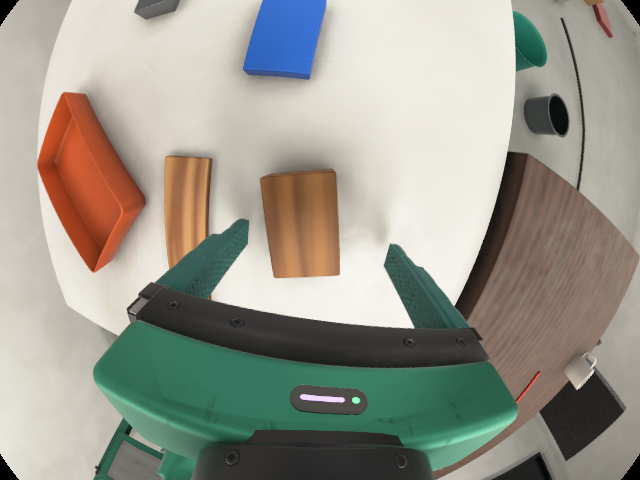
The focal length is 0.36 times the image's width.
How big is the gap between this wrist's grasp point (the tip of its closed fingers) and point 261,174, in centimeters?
8.5

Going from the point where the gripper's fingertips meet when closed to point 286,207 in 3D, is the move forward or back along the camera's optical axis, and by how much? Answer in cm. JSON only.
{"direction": "back", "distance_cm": 2.8}

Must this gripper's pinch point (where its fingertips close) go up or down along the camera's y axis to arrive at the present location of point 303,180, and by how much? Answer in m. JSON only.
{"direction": "up", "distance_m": 0.049}

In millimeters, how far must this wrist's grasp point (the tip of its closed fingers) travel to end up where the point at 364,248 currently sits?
55

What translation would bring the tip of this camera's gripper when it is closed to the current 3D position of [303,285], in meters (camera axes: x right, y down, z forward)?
(-0.017, 0.047, 0.044)

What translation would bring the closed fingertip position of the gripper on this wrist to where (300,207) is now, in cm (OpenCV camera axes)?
(-1.4, -2.9, -2.8)

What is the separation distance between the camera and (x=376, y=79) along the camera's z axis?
175 millimetres

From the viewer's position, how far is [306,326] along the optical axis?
73 mm

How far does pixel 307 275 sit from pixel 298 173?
0.087 meters

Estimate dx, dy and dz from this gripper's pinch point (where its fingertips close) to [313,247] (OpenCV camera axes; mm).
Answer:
(-4, 3, -16)

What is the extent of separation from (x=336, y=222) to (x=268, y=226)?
5.5cm

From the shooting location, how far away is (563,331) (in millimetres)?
285

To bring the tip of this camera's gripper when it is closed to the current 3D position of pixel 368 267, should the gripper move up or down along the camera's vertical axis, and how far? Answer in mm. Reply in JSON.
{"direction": "down", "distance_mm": 26}

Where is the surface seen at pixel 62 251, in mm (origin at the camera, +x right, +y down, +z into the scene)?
(-496, 22, 246)

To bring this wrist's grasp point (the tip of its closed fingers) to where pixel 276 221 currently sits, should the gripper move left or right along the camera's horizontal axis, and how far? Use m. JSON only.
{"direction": "left", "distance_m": 0.034}

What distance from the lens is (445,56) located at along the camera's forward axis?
0.159 meters

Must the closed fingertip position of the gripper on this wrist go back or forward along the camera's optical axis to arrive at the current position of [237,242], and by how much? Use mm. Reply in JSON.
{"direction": "back", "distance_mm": 34}

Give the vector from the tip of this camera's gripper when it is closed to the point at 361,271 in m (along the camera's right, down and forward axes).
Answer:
(0.046, 0.030, 0.037)

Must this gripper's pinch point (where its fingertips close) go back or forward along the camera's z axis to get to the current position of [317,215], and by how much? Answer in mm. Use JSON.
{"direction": "back", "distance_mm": 26}

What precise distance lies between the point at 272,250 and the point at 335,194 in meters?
0.070
